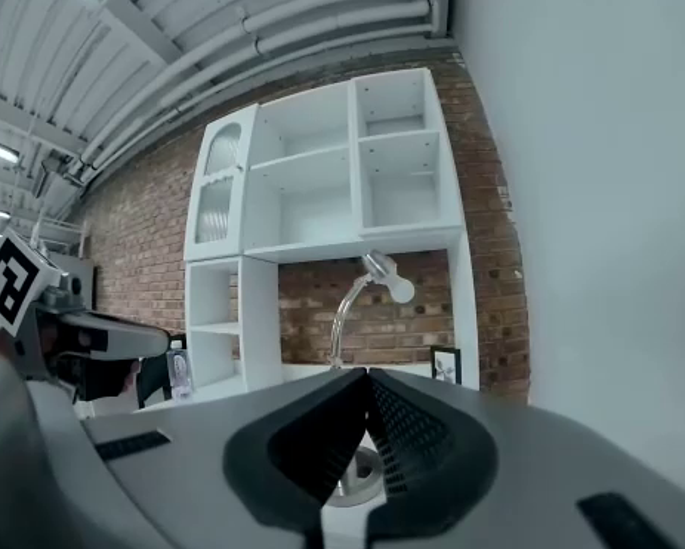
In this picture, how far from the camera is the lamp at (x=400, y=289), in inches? The camera is separated from the lamp at (x=400, y=289) by 16.8 inches.
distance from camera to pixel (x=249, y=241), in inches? Pixel (x=249, y=241) is at a depth of 30.2 inches.
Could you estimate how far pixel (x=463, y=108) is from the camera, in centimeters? Pixel (x=463, y=108) sits 84.2 centimeters from the camera.
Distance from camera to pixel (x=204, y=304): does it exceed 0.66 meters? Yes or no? Yes
